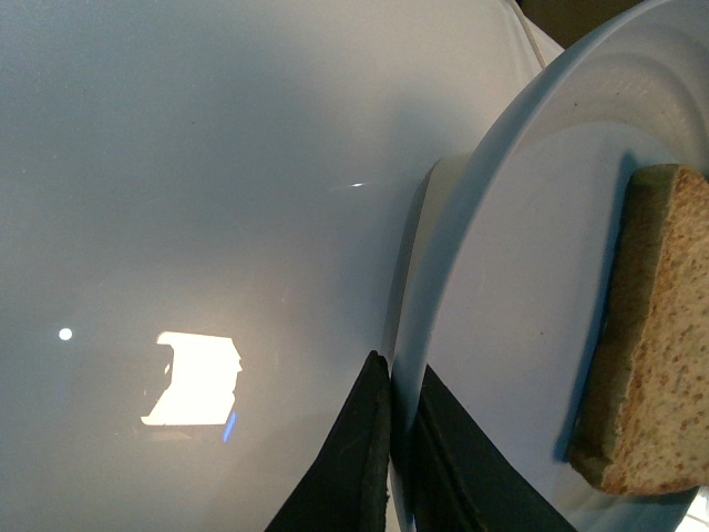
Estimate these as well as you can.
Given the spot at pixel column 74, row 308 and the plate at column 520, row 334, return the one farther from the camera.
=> It would be the spot at pixel column 74, row 308.
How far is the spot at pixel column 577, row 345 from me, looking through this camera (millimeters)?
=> The camera is 152 mm from the spot at pixel column 577, row 345.
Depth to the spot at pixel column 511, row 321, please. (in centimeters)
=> Maybe 12.7 cm.
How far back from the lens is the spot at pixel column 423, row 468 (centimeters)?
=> About 7.6 cm from the camera.
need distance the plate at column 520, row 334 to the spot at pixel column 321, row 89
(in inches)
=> About 12.9 in.
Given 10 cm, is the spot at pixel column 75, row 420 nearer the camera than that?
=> No.
